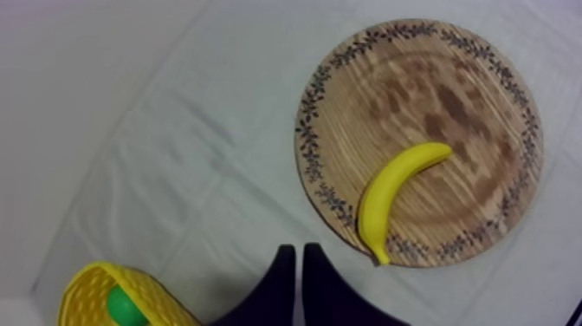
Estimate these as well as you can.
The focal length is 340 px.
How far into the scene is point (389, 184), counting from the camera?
about 39.1cm
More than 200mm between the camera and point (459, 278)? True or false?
true
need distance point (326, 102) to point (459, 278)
about 28.8cm
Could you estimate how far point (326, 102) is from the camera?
about 44.7cm
